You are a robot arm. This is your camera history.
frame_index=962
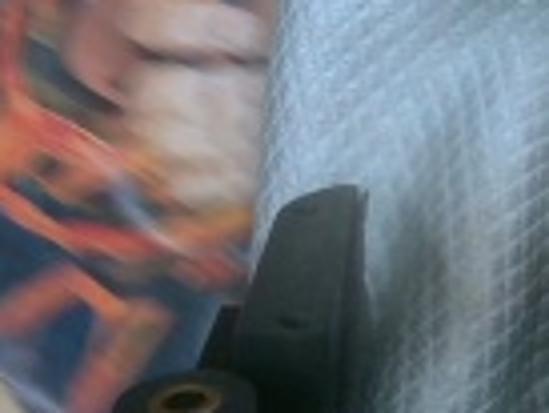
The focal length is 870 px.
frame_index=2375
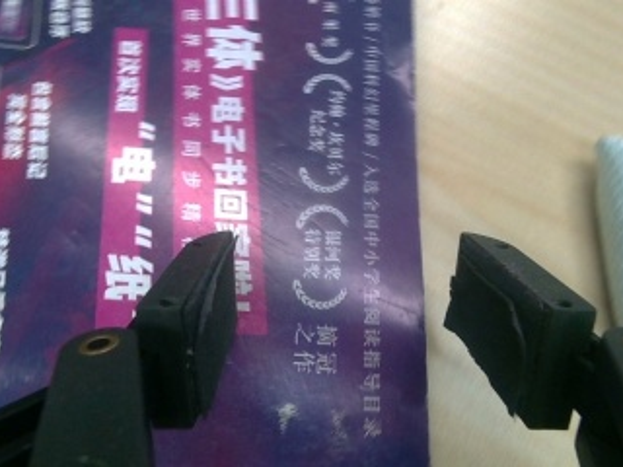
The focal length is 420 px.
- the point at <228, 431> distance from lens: 8.9 centimeters
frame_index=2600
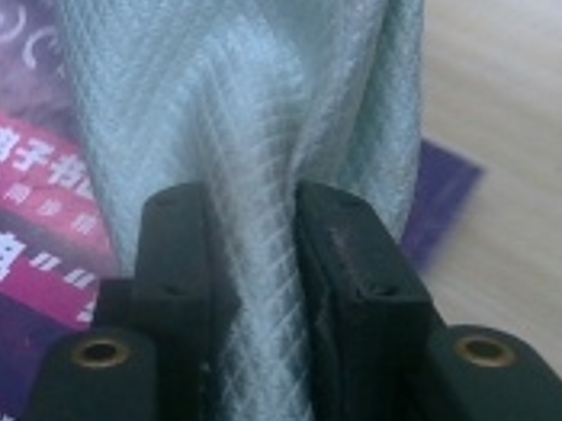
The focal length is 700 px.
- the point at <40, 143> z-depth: 17.4 centimeters
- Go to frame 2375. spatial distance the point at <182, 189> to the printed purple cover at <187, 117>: 2.2 centimeters
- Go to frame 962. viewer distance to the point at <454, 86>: 10.0 centimeters
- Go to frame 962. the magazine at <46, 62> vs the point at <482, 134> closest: The point at <482, 134>
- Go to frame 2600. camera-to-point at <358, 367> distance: 7.7 centimeters
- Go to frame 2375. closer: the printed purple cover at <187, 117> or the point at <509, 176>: The printed purple cover at <187, 117>
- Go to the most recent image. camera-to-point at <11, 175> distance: 16.9 centimeters
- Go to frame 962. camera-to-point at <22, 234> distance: 12.9 centimeters
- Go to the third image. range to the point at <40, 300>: 15.5 centimeters
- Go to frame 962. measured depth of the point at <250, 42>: 13.2 centimeters
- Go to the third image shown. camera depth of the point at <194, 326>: 7.4 centimeters
